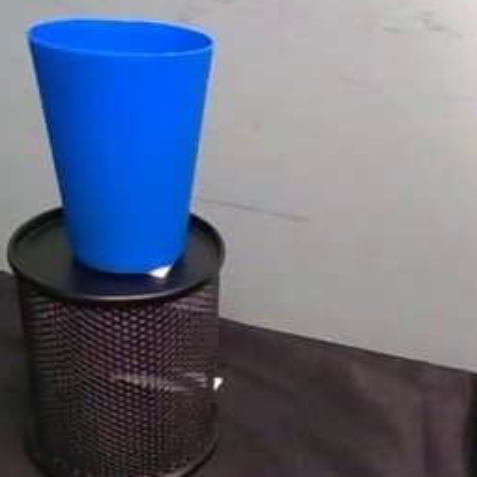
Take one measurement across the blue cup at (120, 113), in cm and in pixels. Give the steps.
Physical span ≈ 9.7 cm
Endpoints: (120, 19), (120, 275)
Apparent span = 275 - 19 = 256 px
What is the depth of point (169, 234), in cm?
27.1
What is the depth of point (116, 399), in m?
0.283
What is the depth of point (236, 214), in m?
0.693
